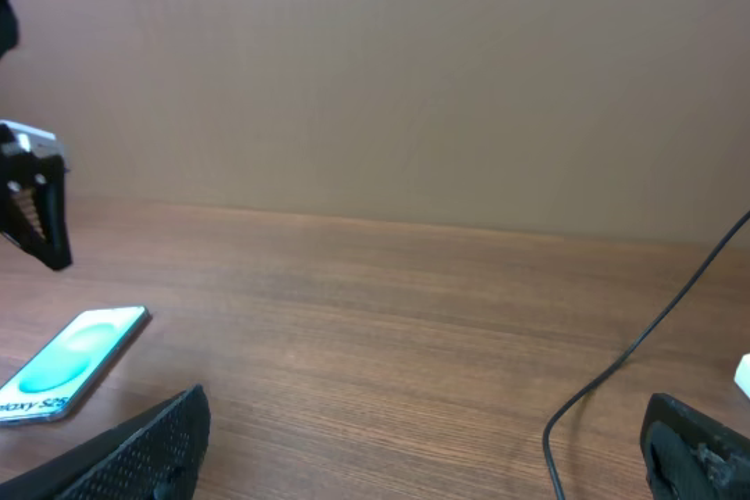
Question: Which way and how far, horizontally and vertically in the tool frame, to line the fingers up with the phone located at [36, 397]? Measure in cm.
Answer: 30.5 centimetres to the left, 17.9 centimetres down.

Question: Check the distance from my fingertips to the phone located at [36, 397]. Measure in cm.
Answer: ~40.3 centimetres.

